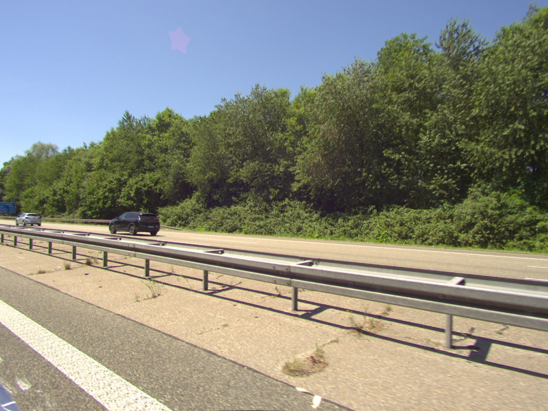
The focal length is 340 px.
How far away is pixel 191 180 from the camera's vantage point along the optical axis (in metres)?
48.8

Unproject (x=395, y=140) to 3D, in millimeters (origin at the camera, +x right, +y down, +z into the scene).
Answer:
(10316, -5382, 29831)

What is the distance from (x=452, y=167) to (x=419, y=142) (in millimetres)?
3405

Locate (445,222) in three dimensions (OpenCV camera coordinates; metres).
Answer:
(12.14, 1.14, 25.17)

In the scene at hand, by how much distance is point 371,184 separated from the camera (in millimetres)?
30046

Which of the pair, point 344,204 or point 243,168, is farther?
point 243,168

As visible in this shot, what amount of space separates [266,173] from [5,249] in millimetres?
27947

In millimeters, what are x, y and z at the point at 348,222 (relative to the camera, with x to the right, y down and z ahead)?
(6486, 1438, 30389)

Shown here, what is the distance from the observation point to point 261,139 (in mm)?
39660

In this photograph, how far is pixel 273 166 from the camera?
36.7 m

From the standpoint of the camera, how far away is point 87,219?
58588 mm

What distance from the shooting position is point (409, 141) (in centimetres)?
2987

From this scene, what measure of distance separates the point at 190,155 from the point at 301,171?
22671 millimetres

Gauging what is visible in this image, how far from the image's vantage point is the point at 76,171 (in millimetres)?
66791

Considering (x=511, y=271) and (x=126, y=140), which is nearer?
(x=511, y=271)

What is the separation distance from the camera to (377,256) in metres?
13.8

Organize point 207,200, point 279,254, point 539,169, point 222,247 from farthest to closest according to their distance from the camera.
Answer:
1. point 207,200
2. point 539,169
3. point 222,247
4. point 279,254

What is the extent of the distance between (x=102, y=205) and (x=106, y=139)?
16.0 meters

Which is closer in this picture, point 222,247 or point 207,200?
point 222,247

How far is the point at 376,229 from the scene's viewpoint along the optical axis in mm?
27311

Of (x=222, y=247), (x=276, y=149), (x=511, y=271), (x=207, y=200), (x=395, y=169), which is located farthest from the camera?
(x=207, y=200)

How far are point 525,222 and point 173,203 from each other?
3934 cm

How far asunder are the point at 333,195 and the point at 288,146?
7.28m
